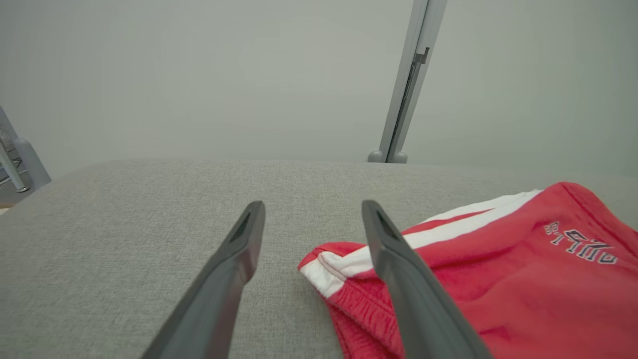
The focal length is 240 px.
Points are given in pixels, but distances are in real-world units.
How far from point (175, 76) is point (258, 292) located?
0.602 meters

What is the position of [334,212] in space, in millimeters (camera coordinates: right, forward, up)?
(16, 249, -23)

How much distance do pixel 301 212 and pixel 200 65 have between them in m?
0.511

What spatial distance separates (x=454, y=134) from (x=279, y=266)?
687 mm

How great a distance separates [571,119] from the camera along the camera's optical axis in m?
0.674

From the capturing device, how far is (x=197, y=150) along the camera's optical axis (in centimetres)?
67.9

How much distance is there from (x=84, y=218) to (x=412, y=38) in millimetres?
664

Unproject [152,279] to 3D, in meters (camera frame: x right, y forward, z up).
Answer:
(-0.120, 0.173, -0.065)

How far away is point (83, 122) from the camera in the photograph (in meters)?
0.615

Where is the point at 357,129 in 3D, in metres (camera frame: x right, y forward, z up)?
(0.105, 0.673, 0.165)

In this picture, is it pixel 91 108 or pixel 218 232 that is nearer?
pixel 218 232

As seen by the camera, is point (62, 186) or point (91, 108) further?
point (91, 108)

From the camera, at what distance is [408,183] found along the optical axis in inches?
12.39

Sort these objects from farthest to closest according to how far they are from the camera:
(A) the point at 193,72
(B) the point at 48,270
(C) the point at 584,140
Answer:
(C) the point at 584,140
(A) the point at 193,72
(B) the point at 48,270

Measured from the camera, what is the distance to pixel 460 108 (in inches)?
25.52

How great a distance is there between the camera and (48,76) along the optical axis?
1.790 feet

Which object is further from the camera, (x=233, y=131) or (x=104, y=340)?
(x=233, y=131)

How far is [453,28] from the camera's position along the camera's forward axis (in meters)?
0.540

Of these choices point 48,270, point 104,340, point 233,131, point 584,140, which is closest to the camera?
point 104,340

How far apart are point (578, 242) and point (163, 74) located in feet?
2.519

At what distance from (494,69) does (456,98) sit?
0.342ft

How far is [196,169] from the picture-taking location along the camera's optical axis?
1.053ft

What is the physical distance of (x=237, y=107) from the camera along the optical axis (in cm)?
62.1
